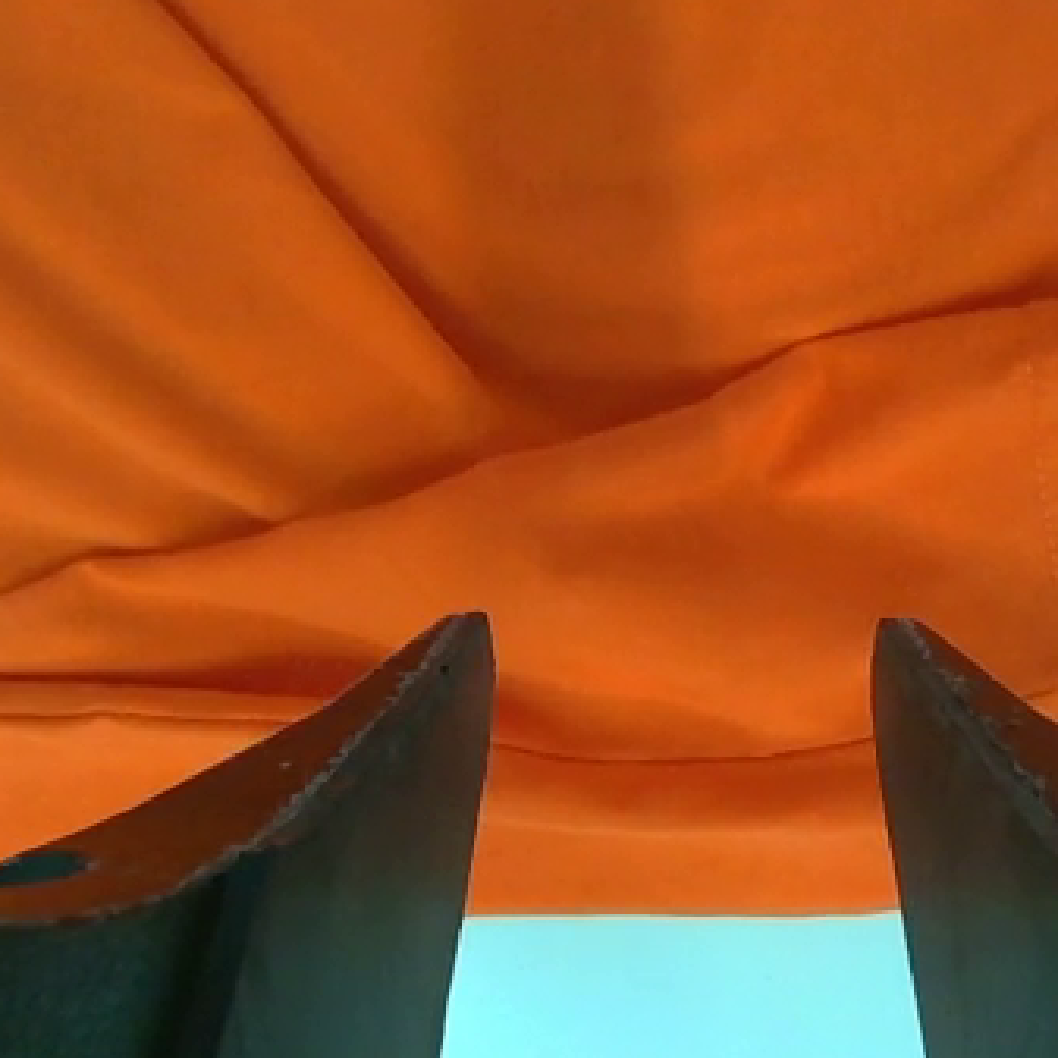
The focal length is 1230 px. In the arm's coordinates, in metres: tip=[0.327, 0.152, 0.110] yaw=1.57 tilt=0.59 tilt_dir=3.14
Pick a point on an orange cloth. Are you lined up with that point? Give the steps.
Orange cloth: at (287, 202)
Where the gripper would land: (684, 461)
Offset right in the image ≈ -0.069 m
Offset up in the image ≈ 0.047 m
Image right, in the arm's axes = (cos(yaw), sin(yaw)) = (cos(1.57), sin(1.57)) = (0.001, 1.000)
Image up, in the arm's axes = (-sin(yaw), cos(yaw)) = (-1.000, 0.001)
Move = offset right · image right + offset up · image up = -0.069 · (0.001, 1.000) + 0.047 · (-1.000, 0.001) = (-0.047, -0.069) m
Goal = tip + move = (0.327, 0.152) + (-0.047, -0.069) = (0.280, 0.083) m
Length of the move = √((-0.047)² + (-0.069)²) = 0.083 m
Lined up (within 0.02 m)? 0.083 ≥ 0.02, so no
